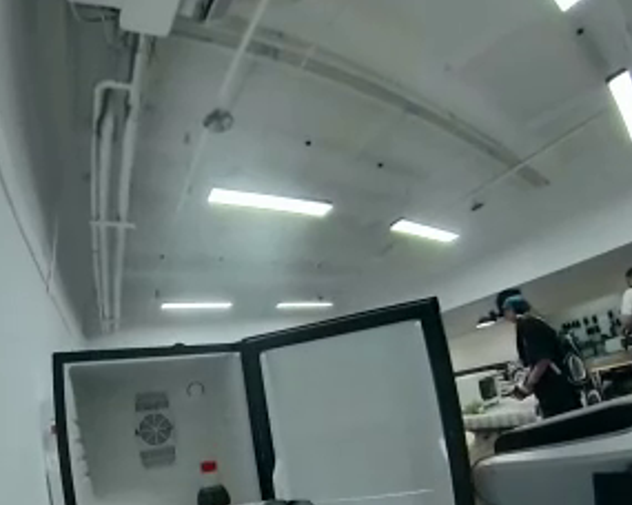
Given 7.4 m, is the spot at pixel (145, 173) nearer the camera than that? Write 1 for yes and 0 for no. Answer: 1
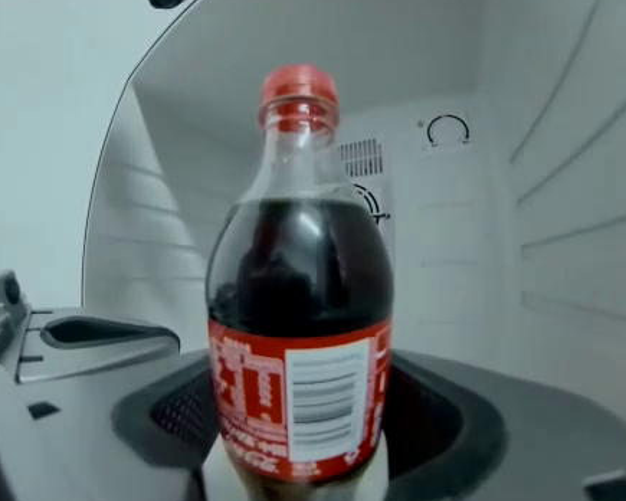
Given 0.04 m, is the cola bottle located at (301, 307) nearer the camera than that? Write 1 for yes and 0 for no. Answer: 0
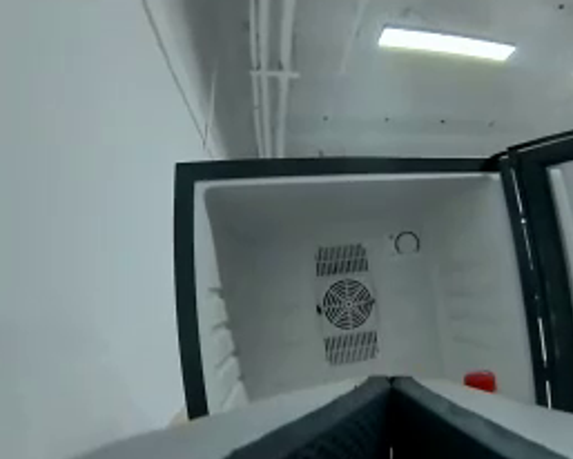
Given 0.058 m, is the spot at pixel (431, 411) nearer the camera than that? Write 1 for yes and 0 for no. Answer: 0
